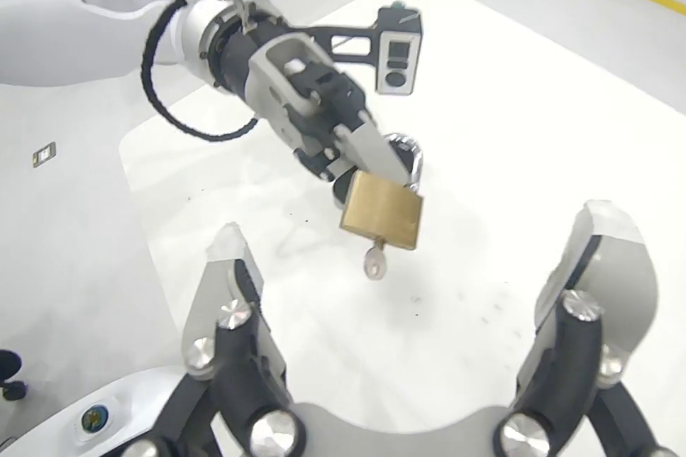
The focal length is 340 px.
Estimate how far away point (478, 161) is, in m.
0.397
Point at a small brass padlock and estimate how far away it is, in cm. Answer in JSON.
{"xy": [382, 210], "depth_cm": 19.0}
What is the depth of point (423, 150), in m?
0.419
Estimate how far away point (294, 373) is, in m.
0.312
